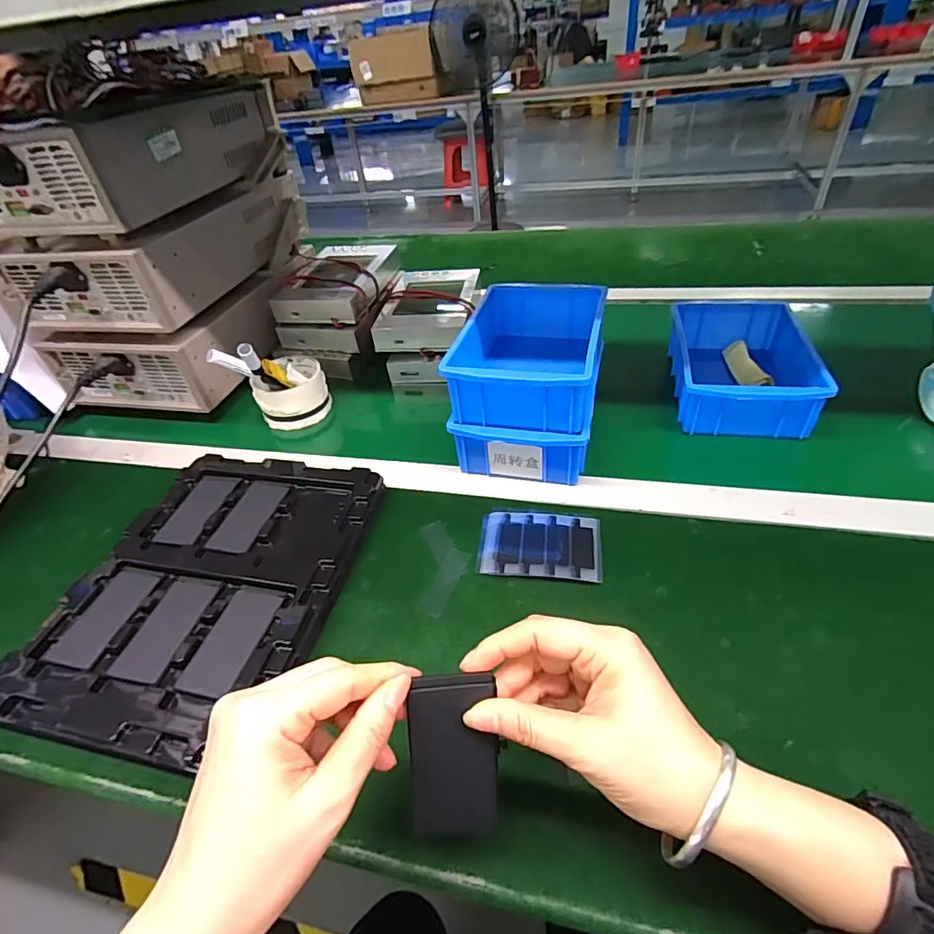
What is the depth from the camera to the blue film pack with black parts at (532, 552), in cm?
44.5
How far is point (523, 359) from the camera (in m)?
0.490
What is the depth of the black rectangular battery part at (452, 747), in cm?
25.8
